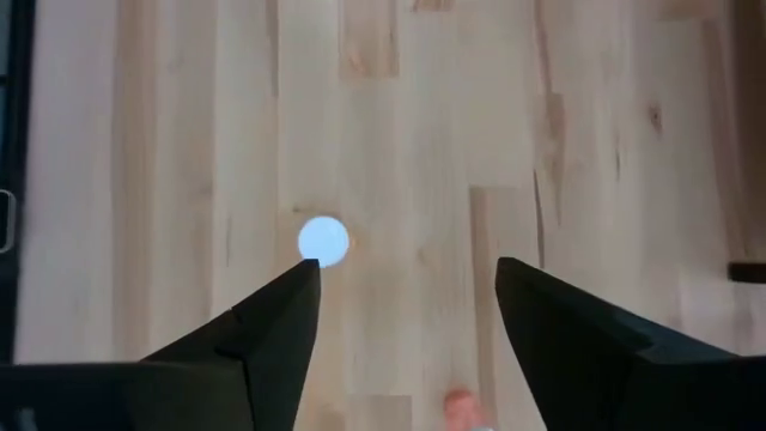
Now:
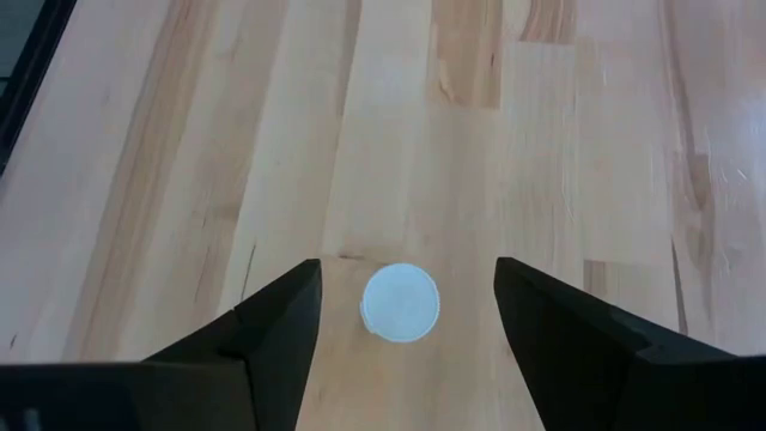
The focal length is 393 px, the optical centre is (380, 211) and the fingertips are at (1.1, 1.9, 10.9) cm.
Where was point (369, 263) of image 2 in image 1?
[315, 213]
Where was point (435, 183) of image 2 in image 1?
[355, 144]
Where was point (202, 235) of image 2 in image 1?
[189, 213]
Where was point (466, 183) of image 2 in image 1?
[379, 141]
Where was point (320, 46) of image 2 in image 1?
[250, 41]
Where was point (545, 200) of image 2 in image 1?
[438, 145]
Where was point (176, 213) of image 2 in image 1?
[166, 200]
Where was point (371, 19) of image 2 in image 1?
[288, 11]
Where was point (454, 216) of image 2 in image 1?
[372, 167]
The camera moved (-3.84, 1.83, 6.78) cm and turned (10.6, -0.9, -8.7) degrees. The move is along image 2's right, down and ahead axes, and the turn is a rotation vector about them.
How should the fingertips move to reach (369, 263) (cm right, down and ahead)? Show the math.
In image 1: (315, 213)
Lens distortion: small
Without the rotation = (315, 213) rotated by (-10.6, 0.9, 8.7) degrees = (315, 277)
Shift in x = 315 - 369 = -54 px
Pixels from centre = 315 - 380 = -65 px
Depth = (focal length × move right - pixels from centre × move ahead) / shift = (393 × (-3.84) - (-65) × 6.78) / (-54) = (-1509.12 - (-440.7)) / (-54) = -1068.42 / (-54) = 19.8 cm
Right of the camera = (x - centre x) × depth / focal length = (369 - 380) × 19.8 / 393 = -0.6 cm
Down from the camera = (y - centre y) × depth / focal length = (263 - 211) × 19.8 / 393 = 2.6 cm
From the fingertips = (right, down, depth) - fingertips = (-0.6, 2.6, 19.8) - (1.1, 1.9, 10.9) = (-1.7, 0.7, 8.9) cm
Would the fingertips close on that exact spot? no
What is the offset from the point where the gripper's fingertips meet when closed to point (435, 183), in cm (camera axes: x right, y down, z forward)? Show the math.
In image 1: (355, 144)
Lens distortion: small
Without the rotation = (355, 144) rotated by (-10.6, 0.9, 8.7) degrees = (366, 215)
Shift in x = 366 - 435 = -69 px
Pixels from centre = 366 - 380 = -14 px
Depth = (focal length × move right - pixels from centre × move ahead) / shift = (393 × (-3.84) - (-14) × 6.78) / (-69) = (-1509.12 - (-94.92)) / (-69) = -1414.2 / (-69) = 20.5 cm
Right of the camera = (x - centre x) × depth / focal length = (435 - 380) × 20.5 / 393 = 2.9 cm
Down from the camera = (y - centre y) × depth / focal length = (183 - 211) × 20.5 / 393 = -1.5 cm
From the fingertips = (right, down, depth) - fingertips = (2.9, -1.5, 20.5) - (1.1, 1.9, 10.9) = (1.8, -3.4, 9.6) cm
Would the fingertips close on that exact spot? no
